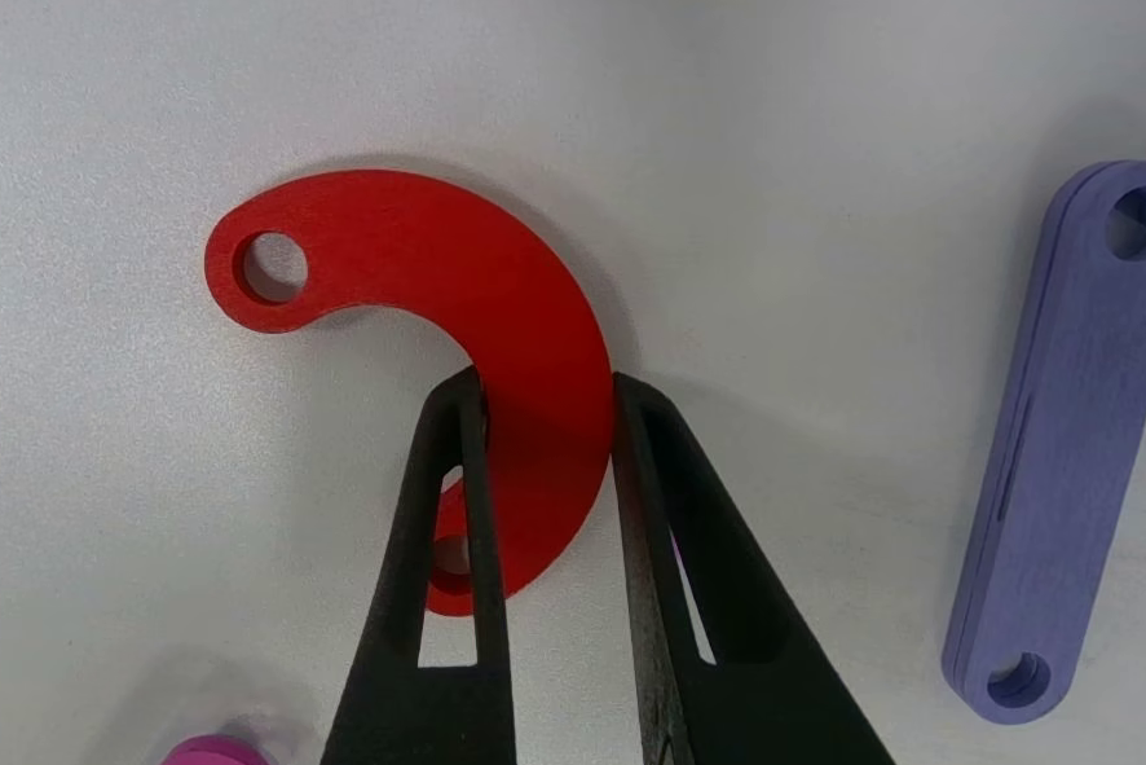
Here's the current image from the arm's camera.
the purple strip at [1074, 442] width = 20 millimeters
